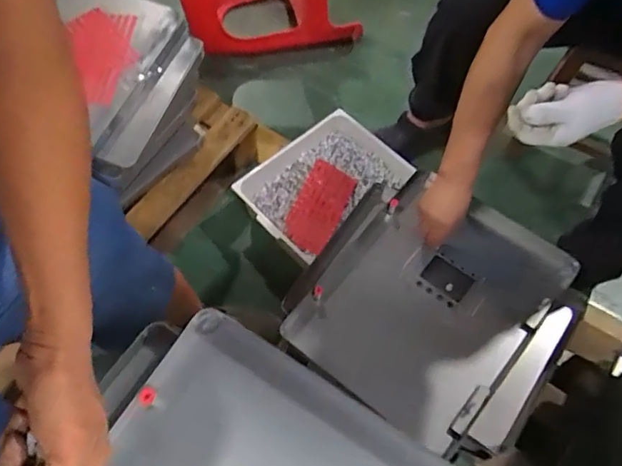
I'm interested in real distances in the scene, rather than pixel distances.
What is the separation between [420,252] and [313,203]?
12.97 inches

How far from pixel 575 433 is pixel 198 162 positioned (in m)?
0.956

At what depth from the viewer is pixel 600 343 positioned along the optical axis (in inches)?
43.24

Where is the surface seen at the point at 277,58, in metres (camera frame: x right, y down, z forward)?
(-0.108, -0.519, 1.607)

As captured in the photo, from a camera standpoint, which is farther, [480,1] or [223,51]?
[223,51]

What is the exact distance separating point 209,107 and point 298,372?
953 mm

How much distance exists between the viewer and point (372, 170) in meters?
1.325

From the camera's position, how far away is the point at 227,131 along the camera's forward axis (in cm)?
122.2

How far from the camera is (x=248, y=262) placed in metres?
1.310

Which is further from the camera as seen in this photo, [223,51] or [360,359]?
[223,51]

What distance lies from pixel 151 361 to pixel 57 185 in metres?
0.292

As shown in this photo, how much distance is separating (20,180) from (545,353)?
905mm

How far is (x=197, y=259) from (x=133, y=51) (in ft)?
1.601

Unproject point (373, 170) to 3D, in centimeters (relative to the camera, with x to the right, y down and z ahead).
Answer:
(14.9, -14.9, 132.3)

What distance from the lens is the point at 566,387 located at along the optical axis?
42.70 inches

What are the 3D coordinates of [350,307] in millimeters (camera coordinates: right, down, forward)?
(72, 140, 964)

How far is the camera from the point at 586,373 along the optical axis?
1073 millimetres

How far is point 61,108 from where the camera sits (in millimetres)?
297

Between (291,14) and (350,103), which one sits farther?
(291,14)

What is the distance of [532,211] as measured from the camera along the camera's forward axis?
137.2cm

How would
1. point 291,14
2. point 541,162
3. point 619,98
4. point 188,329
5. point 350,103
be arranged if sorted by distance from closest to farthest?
point 188,329
point 619,98
point 541,162
point 350,103
point 291,14

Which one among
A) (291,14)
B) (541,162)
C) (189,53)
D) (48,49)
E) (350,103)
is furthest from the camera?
(291,14)

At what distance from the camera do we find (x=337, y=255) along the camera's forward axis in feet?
3.350
